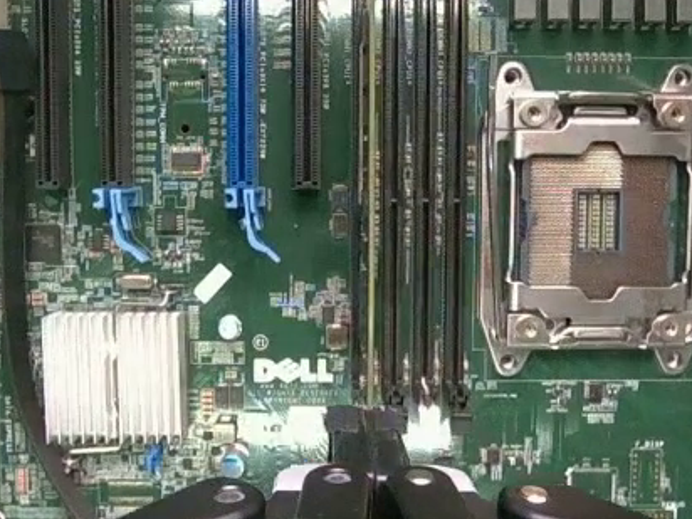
distance from camera to the motherboard seen at (392, 136): 21 centimetres
distance the silver heatsink seen at (113, 363) to the motherboard seen at (392, 136): 12 centimetres
the silver heatsink seen at (113, 363) breadth: 4 centimetres
